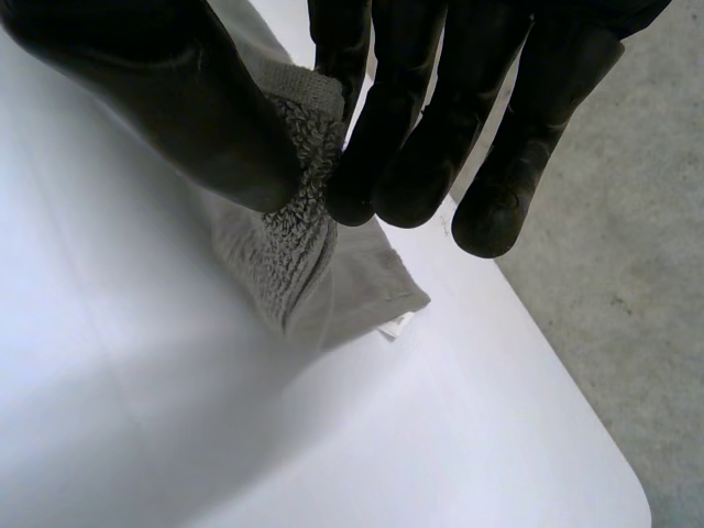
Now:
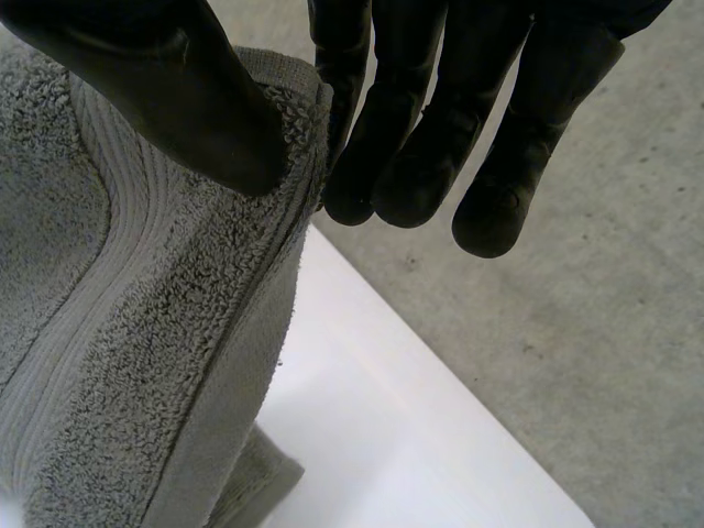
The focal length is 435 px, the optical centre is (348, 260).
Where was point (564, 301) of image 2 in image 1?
[675, 259]
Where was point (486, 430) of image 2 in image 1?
[551, 372]
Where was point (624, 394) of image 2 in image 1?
out of view
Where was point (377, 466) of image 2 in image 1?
[445, 378]
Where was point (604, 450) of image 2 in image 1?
[674, 418]
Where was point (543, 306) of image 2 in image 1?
[648, 260]
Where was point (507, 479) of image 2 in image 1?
[565, 421]
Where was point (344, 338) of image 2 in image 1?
[428, 253]
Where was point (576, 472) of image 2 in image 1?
[636, 432]
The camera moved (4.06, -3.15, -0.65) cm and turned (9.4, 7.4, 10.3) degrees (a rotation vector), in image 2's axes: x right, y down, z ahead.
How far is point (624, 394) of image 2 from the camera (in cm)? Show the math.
Match in image 1: out of view, so can't triangulate
Depth by eye ≈ 53.8 cm
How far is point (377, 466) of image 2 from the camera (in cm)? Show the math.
Match in image 1: (445, 378)
Lens distortion: small
Without the rotation = (445, 378) rotated by (-9.4, -7.4, -10.3) degrees = (418, 439)
Shift in x = 418 - 377 = 41 px
Pixels from centre = 418 - 348 = 70 px
Depth = (focal length · move right - pixels from centre · move ahead) / shift = (435 · 4.06 - 70 · (-0.65)) / 41 = (1766.1 - (-45.5)) / 41 = 1811.6 / 41 = 44.2 cm
